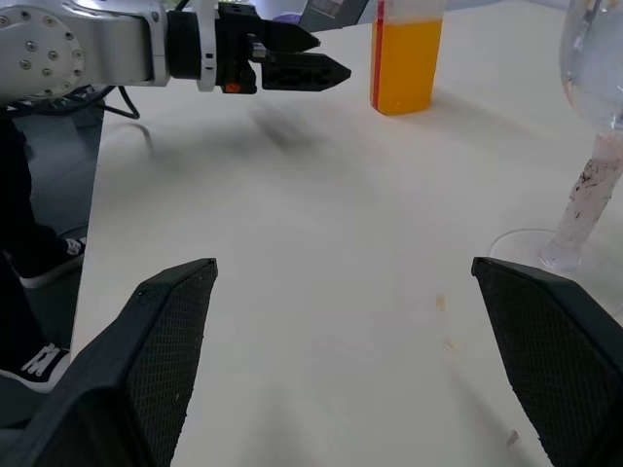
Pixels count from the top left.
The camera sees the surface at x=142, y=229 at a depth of 267 mm.
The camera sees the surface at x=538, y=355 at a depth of 76 mm.
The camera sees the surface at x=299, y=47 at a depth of 351 mm.
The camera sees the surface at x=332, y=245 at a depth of 239 mm.
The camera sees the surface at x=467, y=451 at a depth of 143 mm.
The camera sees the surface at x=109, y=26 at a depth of 268 mm.
